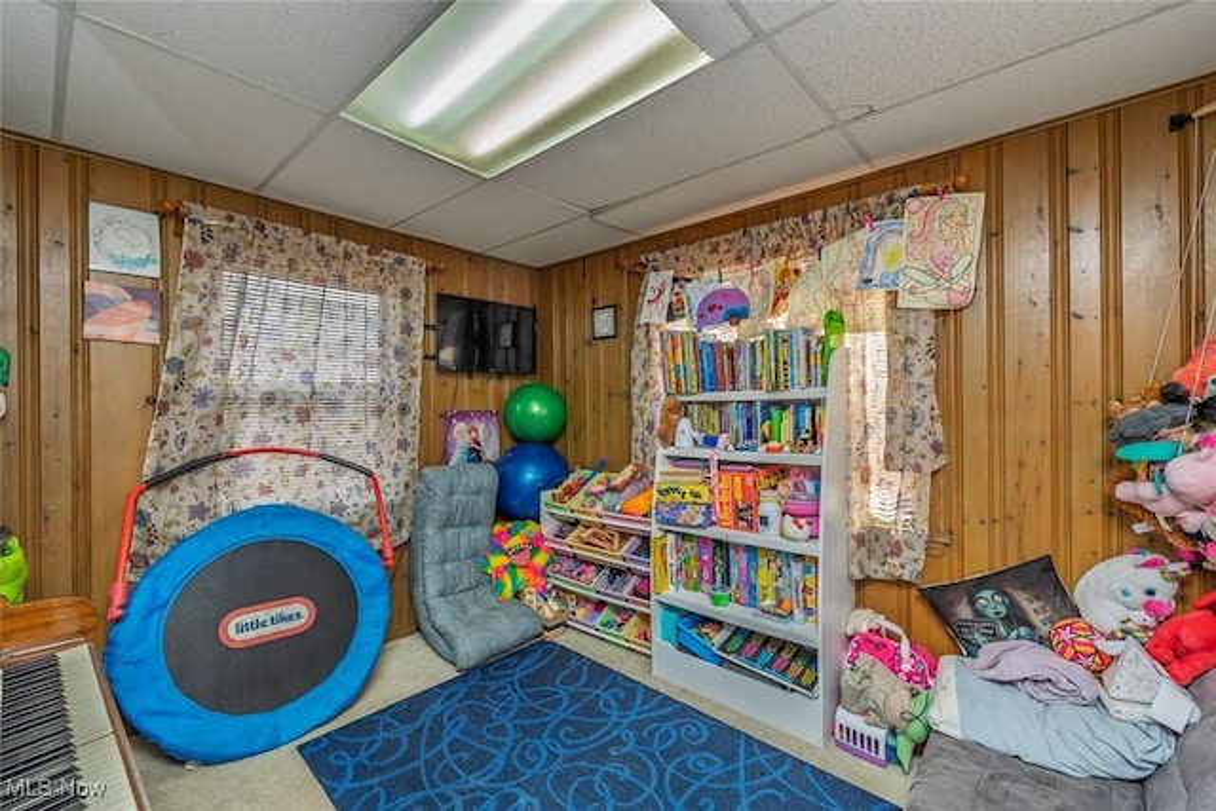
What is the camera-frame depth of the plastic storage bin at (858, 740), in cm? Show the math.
Opposite edges: (833, 724), (889, 750)
Actual span parallel to the image plane ≈ 23.6 cm
Span in pixels = √((889 - 833)² + (750 - 724)²) = 62 px
Focal length ≈ 520 px
Depth = focal length × actual span / span in pixels = 520 × 23.6 / 62 = 197.9 cm
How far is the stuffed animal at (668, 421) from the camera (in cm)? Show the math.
Opposite edges: (674, 396), (664, 447)
Actual span parallel to the image plane ≈ 27.2 cm
Span in pixels = √((674 - 664)² + (447 - 396)²) = 52 px
Depth = focal length × actual span / span in pixels = 520 × 27.2 / 52 = 272.0 cm
